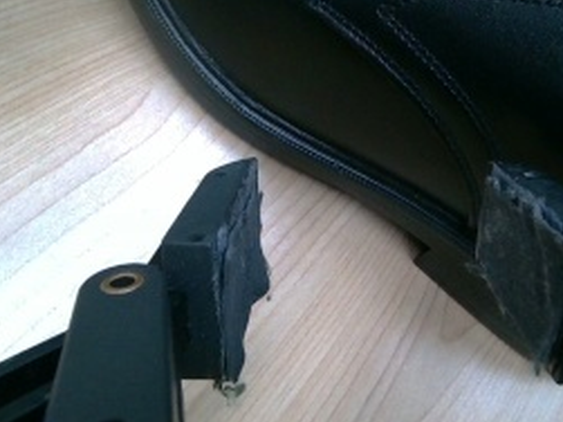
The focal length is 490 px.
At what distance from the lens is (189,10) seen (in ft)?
0.508

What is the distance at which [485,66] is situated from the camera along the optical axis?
105mm

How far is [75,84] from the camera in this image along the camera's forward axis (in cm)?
16.3

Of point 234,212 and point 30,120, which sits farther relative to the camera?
point 30,120

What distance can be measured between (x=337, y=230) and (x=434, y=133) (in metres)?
0.054

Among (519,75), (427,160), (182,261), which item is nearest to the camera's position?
(182,261)

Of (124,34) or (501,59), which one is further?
(124,34)

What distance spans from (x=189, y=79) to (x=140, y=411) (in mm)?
131

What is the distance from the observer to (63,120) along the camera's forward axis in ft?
0.518

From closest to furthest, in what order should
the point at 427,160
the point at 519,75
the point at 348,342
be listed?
the point at 519,75, the point at 427,160, the point at 348,342

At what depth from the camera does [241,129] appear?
0.541ft

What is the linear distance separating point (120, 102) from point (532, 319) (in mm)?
138

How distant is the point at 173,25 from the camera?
161 millimetres

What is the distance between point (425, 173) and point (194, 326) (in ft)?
0.276

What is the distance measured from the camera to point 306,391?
14.7 centimetres

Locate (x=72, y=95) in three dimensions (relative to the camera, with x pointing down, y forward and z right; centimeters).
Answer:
(-3.7, 16.1, -6.7)

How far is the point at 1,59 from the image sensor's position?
0.524 feet

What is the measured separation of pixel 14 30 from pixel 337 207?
122 millimetres

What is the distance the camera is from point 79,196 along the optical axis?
151 mm

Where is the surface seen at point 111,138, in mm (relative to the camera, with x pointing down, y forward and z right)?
(-23, 159, -54)

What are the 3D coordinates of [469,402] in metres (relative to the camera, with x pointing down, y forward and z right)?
(0.063, 0.156, 0.062)

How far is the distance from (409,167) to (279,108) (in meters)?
0.045
